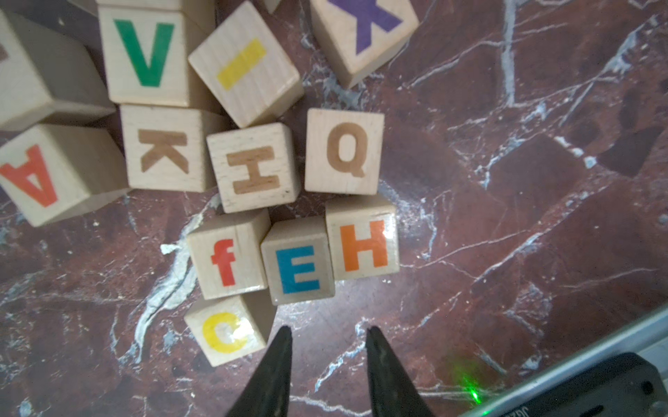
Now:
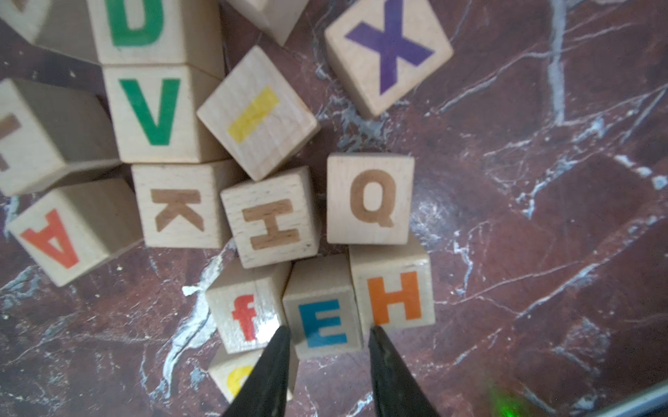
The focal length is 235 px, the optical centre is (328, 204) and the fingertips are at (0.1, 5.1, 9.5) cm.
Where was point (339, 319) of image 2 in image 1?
[313, 266]
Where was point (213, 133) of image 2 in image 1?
[202, 79]
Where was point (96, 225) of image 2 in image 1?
[79, 165]
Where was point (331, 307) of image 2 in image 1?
[306, 253]
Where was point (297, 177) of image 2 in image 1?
[280, 126]
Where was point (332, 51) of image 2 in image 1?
[315, 14]
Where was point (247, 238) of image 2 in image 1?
[230, 182]
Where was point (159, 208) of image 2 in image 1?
[145, 149]
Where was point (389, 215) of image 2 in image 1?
[361, 166]
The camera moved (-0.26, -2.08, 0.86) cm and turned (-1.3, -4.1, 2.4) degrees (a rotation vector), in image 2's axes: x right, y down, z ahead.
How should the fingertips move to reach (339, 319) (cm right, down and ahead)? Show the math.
Match in image 1: (313, 266)
Lens distortion: small
Corrected for the turn = (313, 266) rotated by (1.3, 4.1, -2.4) degrees = (332, 260)
Disparity in y = 260 - 319 = -59 px
Pixels from centre = 260 - 204 = 56 px
Depth = (focal length * move down - pixels from centre * move ahead) / disparity = (235 * (-2.08) - 56 * 0.86) / (-59) = (-488.8 - 48.16) / (-59) = -536.96 / (-59) = 9.1 cm
Right of the camera: about 0.4 cm
Down from the camera: about 4.2 cm
From the fingertips = (right, down, depth) - fingertips = (0.4, 4.2, 9.1) - (0.1, 5.1, 9.5) = (0.3, -0.9, -0.4) cm
Between the fingers? yes
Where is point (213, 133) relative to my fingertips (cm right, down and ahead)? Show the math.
Match in image 1: (202, 79)
Lens distortion: small
Corrected for the turn = (202, 79) rotated by (1.3, 4.1, -2.4) degrees = (217, 82)
Disparity in y = 82 - 133 = -51 px
Pixels from centre = 82 - 204 = -122 px
Depth = (focal length * move down - pixels from centre * move ahead) / disparity = (235 * (-2.08) - (-122) * 0.86) / (-51) = (-488.8 - (-104.92)) / (-51) = -383.88 / (-51) = 7.5 cm
Right of the camera: about -3.7 cm
Down from the camera: about -2.1 cm
From the fingertips = (right, down, depth) - fingertips = (-3.7, -2.1, 7.5) - (0.1, 5.1, 9.5) = (-3.8, -7.2, -2.0) cm
Between the fingers? no
